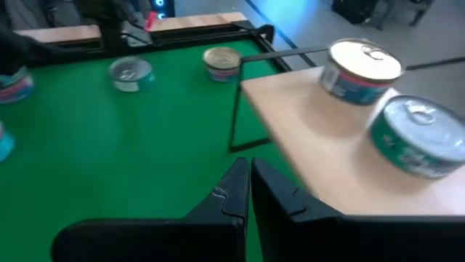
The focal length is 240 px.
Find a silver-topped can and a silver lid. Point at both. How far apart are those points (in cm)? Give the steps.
Silver-topped can: at (417, 127), depth: about 22.4 cm
Silver lid: at (359, 54), depth: about 28.7 cm
Gap in the image plane: about 9.2 cm
Depth gap = 28.7 - 22.4 = 6.3 cm
Straight-line distance = sqrt(gap in the image plane^2 + depth gap^2) = sqrt(9.2^2 + 6.3^2) = 11.2 cm
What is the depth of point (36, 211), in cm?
31.5
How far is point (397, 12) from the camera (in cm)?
289.2
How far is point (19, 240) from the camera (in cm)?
29.1
